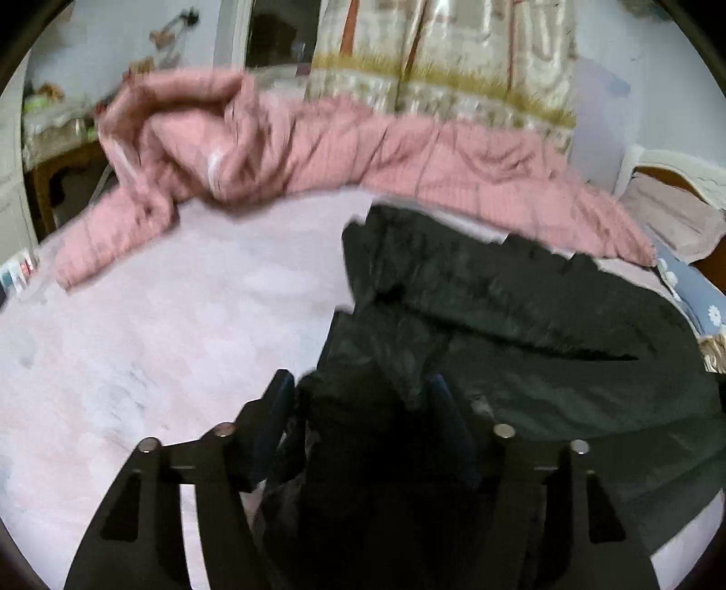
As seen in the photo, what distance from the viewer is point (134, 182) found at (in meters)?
0.286

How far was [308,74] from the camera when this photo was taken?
3.133ft

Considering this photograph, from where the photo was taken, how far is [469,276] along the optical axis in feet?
0.615

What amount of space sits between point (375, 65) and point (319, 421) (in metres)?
1.156

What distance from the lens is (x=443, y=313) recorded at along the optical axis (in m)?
0.172

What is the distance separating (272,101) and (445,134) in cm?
41.6

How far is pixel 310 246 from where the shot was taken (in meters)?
0.327

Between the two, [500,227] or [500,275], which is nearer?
[500,275]

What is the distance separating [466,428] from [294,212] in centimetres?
40.5

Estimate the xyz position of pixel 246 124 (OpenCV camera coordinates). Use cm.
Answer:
(-15.3, -23.8, 29.5)

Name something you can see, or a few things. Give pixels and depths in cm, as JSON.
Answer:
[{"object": "bed", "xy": [159, 354], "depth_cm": 17.3}, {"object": "dark jacket", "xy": [522, 318], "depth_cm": 17.3}, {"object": "pink blanket", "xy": [318, 150], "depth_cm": 45.8}]

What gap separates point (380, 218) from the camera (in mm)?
231

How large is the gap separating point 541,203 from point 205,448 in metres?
0.601

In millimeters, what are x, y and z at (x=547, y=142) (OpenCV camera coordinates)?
(562, -482, 596)

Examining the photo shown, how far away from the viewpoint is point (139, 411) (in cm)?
13.3

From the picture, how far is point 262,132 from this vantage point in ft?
1.248

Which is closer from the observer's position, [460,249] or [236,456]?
[236,456]

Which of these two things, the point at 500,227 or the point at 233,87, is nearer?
the point at 233,87
